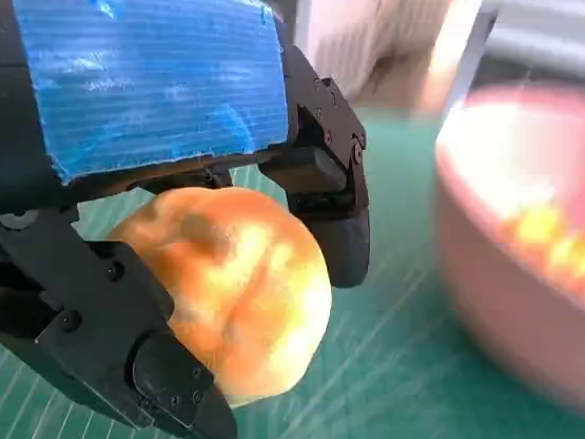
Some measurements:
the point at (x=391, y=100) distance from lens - 2.207m.
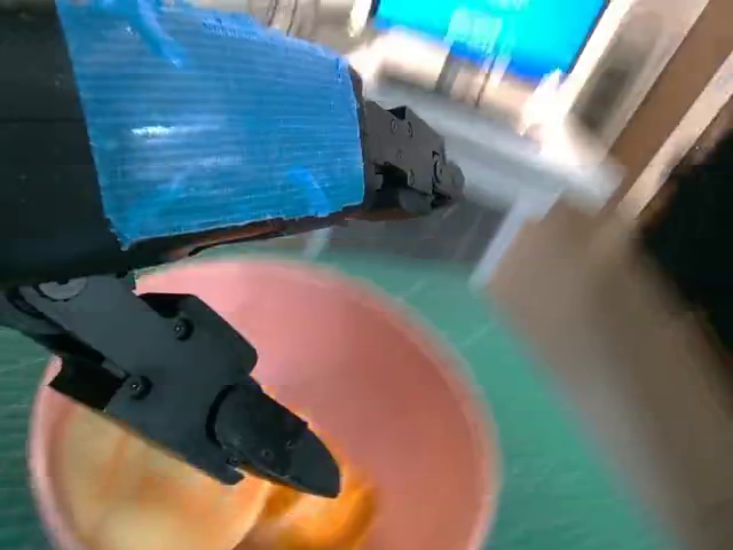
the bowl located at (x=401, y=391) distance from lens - 0.260m.
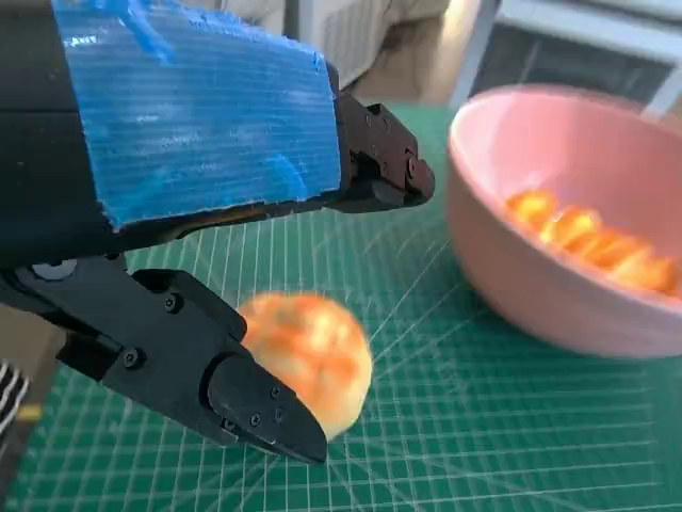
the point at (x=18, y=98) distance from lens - 0.048m.
